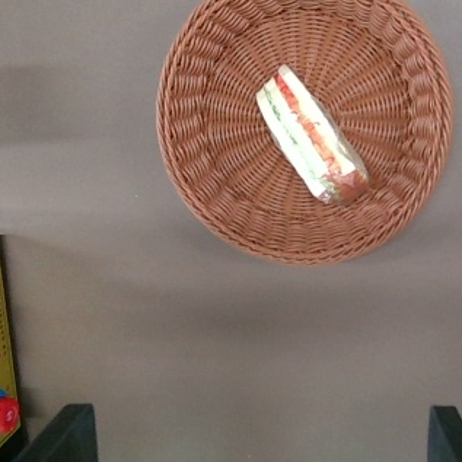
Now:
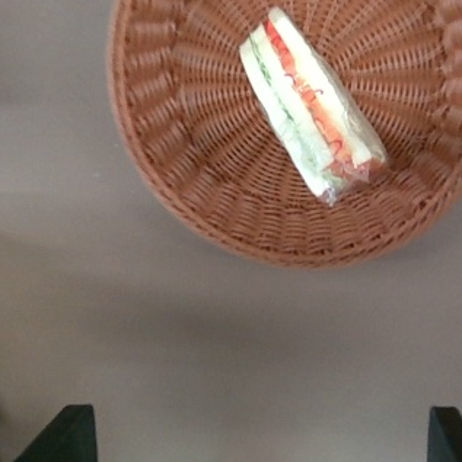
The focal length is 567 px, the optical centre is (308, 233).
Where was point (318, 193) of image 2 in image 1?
[317, 194]
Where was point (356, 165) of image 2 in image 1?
[344, 174]
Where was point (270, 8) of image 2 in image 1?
[279, 65]
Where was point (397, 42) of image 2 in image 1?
[374, 91]
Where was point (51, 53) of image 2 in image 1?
[107, 99]
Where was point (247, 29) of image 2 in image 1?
[261, 81]
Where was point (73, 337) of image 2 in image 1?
[107, 335]
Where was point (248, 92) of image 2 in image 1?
[261, 128]
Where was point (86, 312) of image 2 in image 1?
[120, 313]
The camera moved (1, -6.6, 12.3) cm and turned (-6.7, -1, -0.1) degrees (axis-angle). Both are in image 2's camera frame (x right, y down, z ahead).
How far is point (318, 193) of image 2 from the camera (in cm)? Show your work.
In image 1: (317, 194)
Lens distortion: small
With the camera's turn undone = (317, 194) rotated by (6.7, 1, 0.1) degrees = (327, 127)
Parallax in y = 127 - 193 = -66 px
Pixels from centre = 127 - 233 = -106 px
Depth = (focal length * move down - pixels from centre * move ahead) / parallax = (567 * (-6.6) - (-106) * 12.3) / (-66) = (-3742.2 - (-1303.8)) / (-66) = -2438.4 / (-66) = 36.9 cm
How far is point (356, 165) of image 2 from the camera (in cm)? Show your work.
In image 1: (344, 174)
Lens distortion: small
With the camera's turn undone = (344, 174) rotated by (6.7, 1, 0.1) degrees = (355, 106)
Parallax in y = 106 - 165 = -59 px
Pixels from centre = 106 - 233 = -127 px
Depth = (focal length * move down - pixels from centre * move ahead) / parallax = (567 * (-6.6) - (-127) * 12.3) / (-59) = (-3742.2 - (-1562.1)) / (-59) = -2180.1 / (-59) = 37.0 cm
